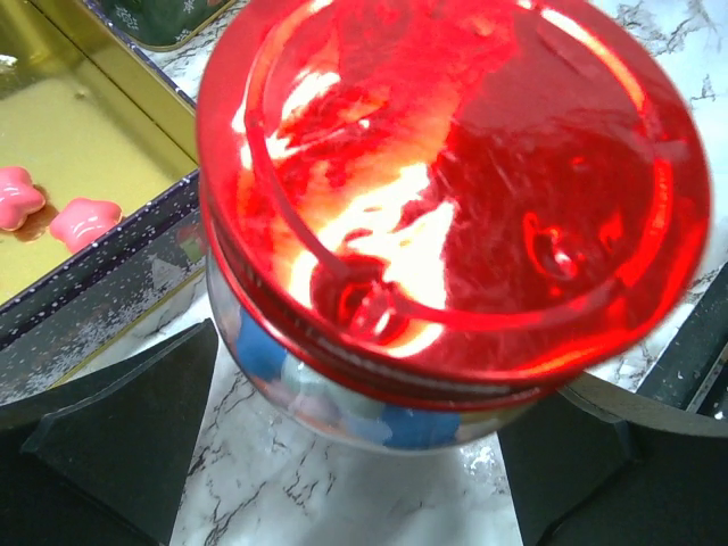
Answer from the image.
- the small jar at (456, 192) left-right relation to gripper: Right
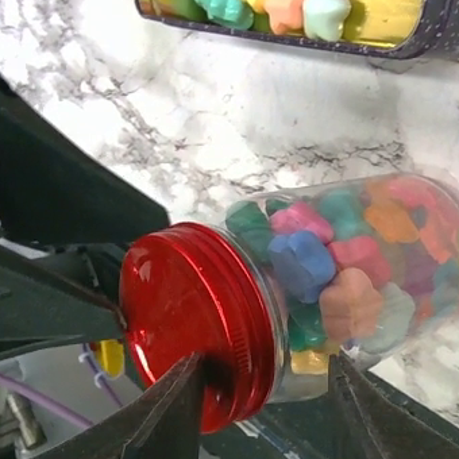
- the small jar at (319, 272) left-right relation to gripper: Right
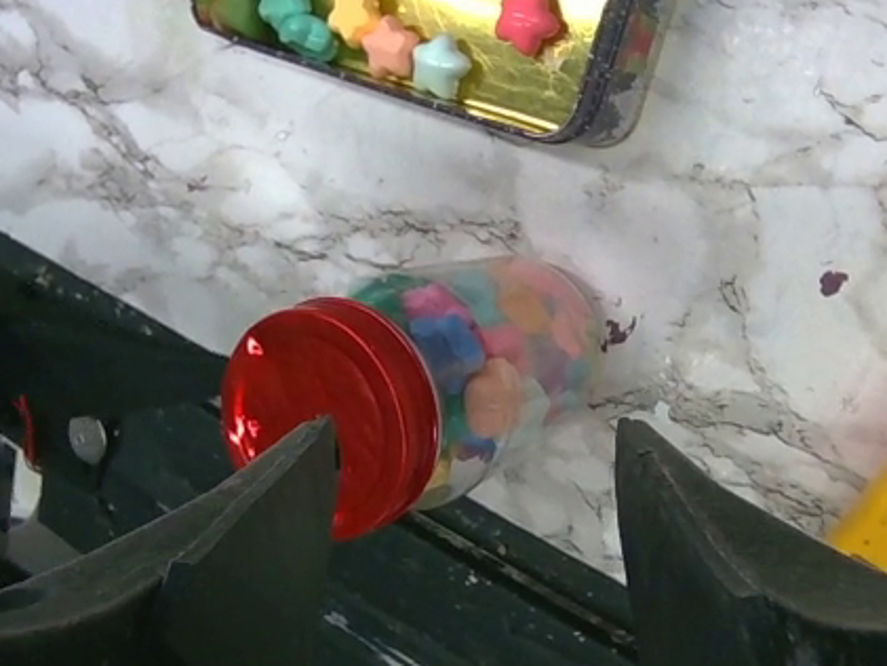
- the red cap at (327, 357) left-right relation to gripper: Left
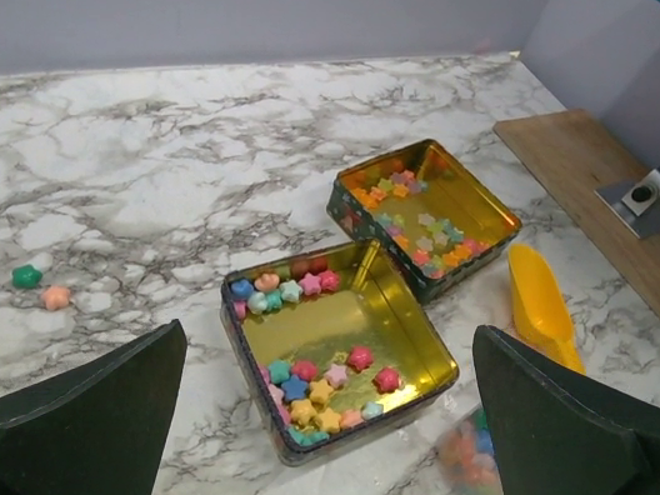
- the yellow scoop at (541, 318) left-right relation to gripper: Right
